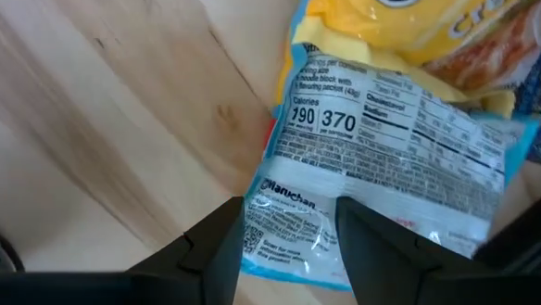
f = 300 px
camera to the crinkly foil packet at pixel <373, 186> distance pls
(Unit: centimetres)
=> approx. 10.9 cm
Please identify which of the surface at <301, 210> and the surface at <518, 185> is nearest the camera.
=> the surface at <301, 210>
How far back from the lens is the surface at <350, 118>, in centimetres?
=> approx. 10.6 cm
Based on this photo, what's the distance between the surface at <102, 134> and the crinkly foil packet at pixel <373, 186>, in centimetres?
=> approx. 10.9 cm
